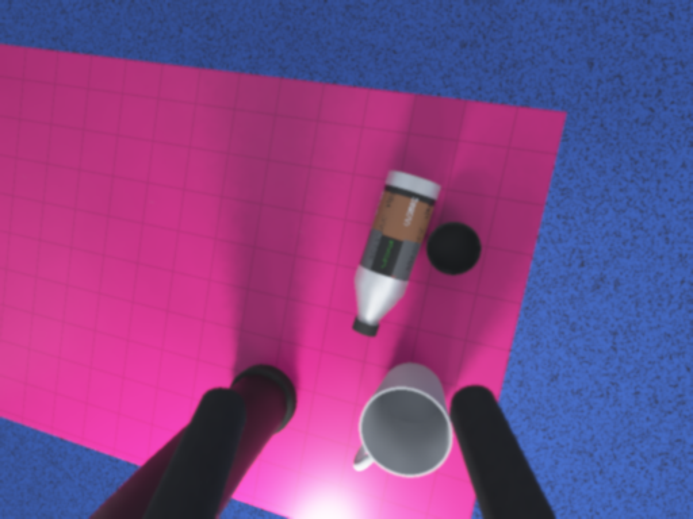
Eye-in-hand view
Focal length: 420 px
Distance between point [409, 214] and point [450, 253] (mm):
81
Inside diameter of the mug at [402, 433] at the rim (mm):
86
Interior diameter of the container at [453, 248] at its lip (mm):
56
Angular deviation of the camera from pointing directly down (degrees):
14
